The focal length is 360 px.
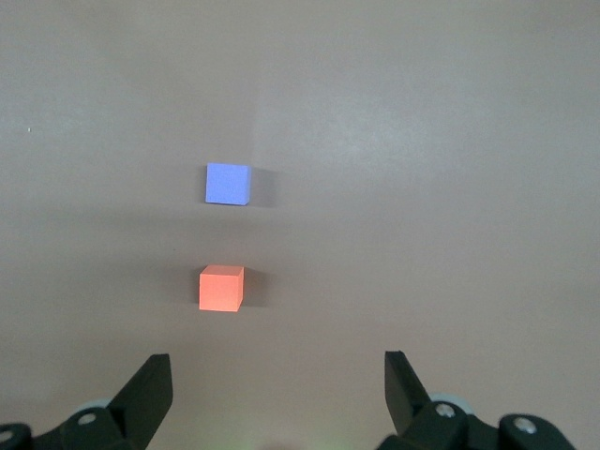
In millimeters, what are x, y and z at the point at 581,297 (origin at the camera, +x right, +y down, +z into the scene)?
(507, 129, 652)

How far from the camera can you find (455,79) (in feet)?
1.94

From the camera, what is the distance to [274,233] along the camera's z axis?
0.63m

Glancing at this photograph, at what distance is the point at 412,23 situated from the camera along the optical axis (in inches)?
22.75

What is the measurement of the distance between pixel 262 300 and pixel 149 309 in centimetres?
20.5

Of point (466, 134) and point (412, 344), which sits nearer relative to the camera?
point (466, 134)

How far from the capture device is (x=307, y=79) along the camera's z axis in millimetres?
590

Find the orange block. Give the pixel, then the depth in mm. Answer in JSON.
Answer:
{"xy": [220, 288], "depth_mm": 581}

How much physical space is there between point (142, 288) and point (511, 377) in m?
0.70

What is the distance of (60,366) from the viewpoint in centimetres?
66.7

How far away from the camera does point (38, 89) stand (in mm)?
591

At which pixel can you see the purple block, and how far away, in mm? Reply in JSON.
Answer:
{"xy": [227, 184], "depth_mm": 552}

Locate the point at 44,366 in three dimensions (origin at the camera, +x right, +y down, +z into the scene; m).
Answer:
(-0.479, 0.259, 0.667)

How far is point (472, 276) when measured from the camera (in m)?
0.65

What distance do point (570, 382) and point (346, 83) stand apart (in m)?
0.69

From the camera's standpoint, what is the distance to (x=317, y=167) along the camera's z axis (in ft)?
2.01

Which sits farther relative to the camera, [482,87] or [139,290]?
[139,290]

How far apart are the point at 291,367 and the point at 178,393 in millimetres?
218
